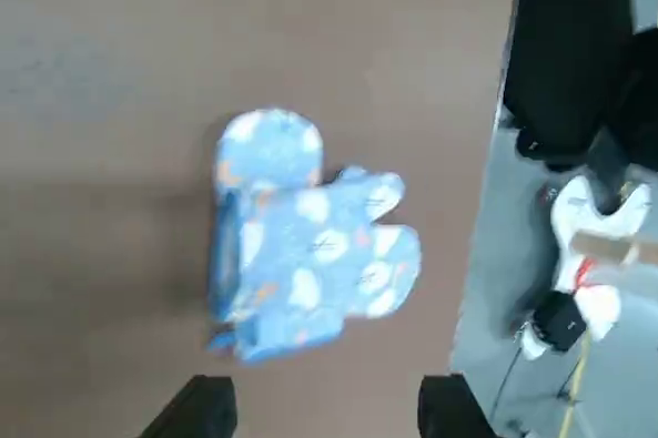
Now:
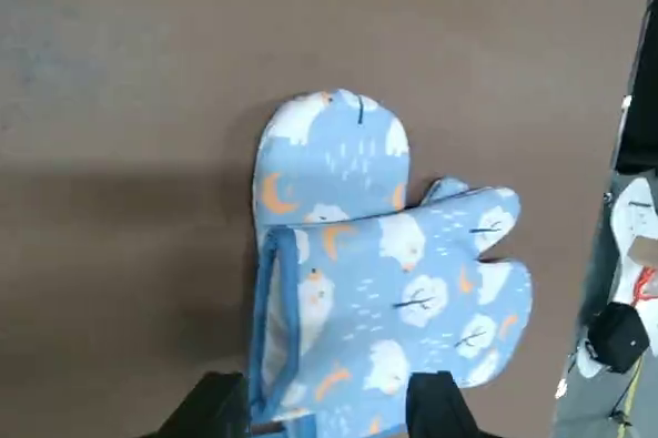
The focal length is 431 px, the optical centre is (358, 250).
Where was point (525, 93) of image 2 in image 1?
[412, 108]
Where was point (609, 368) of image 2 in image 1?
[551, 349]
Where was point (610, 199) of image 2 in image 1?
[553, 196]
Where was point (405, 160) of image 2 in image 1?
[320, 152]
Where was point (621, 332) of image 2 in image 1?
[561, 316]
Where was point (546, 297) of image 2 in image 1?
[439, 257]
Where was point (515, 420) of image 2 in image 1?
[418, 352]
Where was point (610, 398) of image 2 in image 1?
[558, 379]
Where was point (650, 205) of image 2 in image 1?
[587, 201]
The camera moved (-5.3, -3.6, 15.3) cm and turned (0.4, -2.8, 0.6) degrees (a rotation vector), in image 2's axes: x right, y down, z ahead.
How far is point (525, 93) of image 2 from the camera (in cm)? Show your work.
Match in image 1: (412, 108)
Lens distortion: small
With the camera's turn undone = (412, 108) rotated by (-0.4, 2.8, -0.6) degrees = (432, 110)
Disparity in x = 432 − 525 = -93 px
Pixels from centre = 432 − 358 = 74 px
Depth = (focal length × move right − pixels from centre × move ahead) / disparity = (431 × (-5.3) − 74 × 15.3) / (-93) = (-2284.3 − 1132.2) / (-93) = -3416.5 / (-93) = 36.7 cm
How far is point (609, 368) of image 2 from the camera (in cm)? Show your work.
Match in image 1: (551, 349)
Lens distortion: small
With the camera's turn undone = (551, 349) rotated by (-0.4, 2.8, -0.6) degrees = (578, 352)
Disparity in x = 578 − 609 = -31 px
Pixels from centre = 578 − 358 = 220 px
Depth = (focal length × move right − pixels from centre × move ahead) / disparity = (431 × (-5.3) − 220 × 15.3) / (-31) = (-2284.3 − 3366) / (-31) = -5650.3 / (-31) = 182.3 cm
